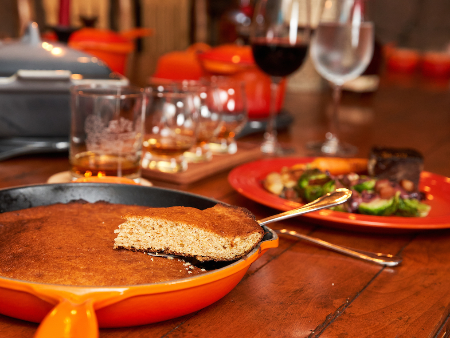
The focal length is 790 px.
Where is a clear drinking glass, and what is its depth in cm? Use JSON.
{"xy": [107, 130], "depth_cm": 89.7}
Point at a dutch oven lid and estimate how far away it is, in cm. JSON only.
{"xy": [26, 59], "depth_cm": 102.3}
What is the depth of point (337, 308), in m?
0.702
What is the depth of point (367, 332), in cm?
67.3
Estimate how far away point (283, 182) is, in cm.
91.4
